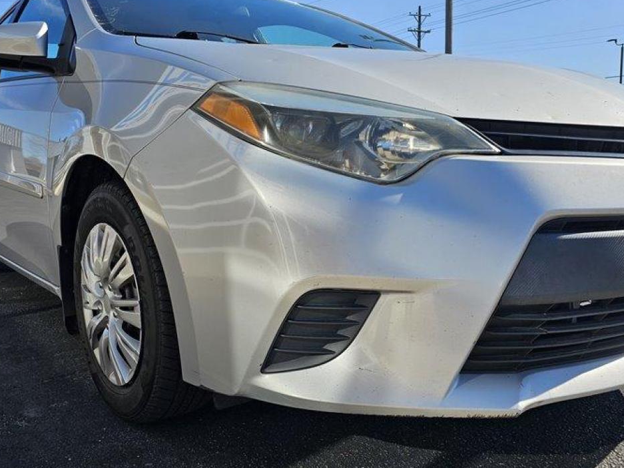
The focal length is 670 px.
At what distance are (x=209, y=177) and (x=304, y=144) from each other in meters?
0.25

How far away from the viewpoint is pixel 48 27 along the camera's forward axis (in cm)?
281

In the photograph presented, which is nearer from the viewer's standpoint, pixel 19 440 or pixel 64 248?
pixel 19 440

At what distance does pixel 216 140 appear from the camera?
66.4 inches

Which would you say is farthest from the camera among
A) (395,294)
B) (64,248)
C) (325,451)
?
(64,248)

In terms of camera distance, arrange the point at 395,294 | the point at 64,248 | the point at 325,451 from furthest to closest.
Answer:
the point at 64,248
the point at 325,451
the point at 395,294

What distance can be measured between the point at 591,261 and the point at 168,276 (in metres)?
1.09

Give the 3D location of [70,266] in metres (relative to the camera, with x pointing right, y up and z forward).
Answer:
(-0.91, -0.12, 2.49)

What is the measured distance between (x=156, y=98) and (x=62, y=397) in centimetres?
121

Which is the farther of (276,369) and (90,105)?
(90,105)

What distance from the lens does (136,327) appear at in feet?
6.75

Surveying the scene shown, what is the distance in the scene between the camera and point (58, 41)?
2.75 metres

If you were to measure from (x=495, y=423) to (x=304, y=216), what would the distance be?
44.4 inches

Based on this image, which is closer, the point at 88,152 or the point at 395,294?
the point at 395,294

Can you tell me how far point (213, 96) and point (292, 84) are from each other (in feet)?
0.67

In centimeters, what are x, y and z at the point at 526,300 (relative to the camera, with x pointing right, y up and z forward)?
(50, -16, 161)

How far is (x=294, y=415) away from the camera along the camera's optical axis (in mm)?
2242

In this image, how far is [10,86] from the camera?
308cm

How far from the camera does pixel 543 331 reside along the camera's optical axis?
1679mm

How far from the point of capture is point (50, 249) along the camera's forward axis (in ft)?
8.61

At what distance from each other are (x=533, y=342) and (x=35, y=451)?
4.86ft

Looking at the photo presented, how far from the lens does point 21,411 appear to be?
90.0 inches

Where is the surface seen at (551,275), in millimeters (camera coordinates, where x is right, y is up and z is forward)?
(562, -99, 1618)
